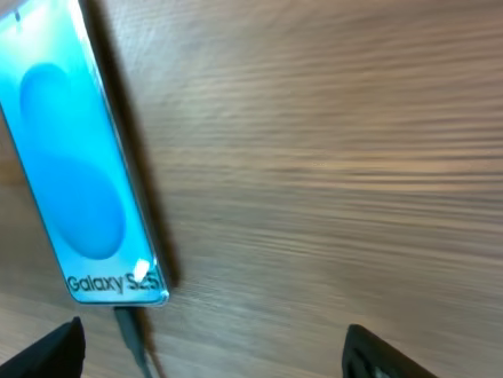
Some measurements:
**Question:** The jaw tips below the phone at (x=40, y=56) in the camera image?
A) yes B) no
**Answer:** A

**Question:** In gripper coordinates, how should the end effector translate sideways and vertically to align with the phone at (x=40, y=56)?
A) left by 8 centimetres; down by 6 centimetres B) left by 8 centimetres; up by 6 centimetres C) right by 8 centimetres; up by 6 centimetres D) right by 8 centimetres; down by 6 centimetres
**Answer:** B

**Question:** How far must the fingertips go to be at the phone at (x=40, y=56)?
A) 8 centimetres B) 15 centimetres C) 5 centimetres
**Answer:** B

